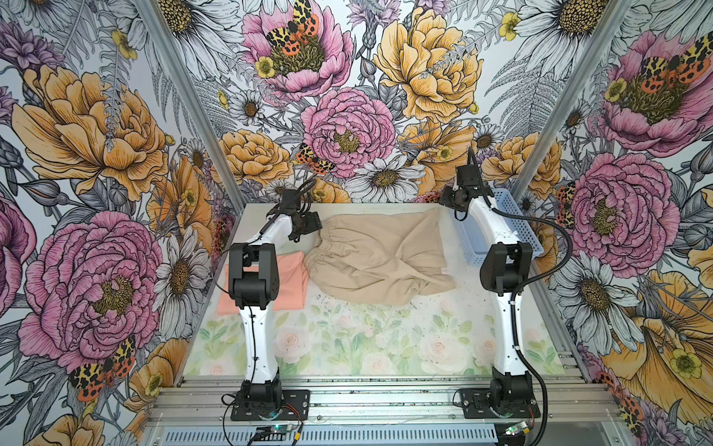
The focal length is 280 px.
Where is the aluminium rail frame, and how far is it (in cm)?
(182, 400), 81.1 cm
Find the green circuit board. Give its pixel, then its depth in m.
(274, 432), 0.729 m
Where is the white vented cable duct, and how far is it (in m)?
(331, 436), 0.718 m
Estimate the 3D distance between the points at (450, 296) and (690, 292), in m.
0.556
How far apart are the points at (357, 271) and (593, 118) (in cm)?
85.9
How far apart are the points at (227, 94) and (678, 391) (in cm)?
139.9
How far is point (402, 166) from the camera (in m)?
1.128
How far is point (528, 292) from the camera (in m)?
0.974
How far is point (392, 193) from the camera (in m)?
1.233
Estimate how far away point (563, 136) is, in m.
0.949
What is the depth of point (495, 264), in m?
0.658
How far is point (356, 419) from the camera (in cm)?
74.3
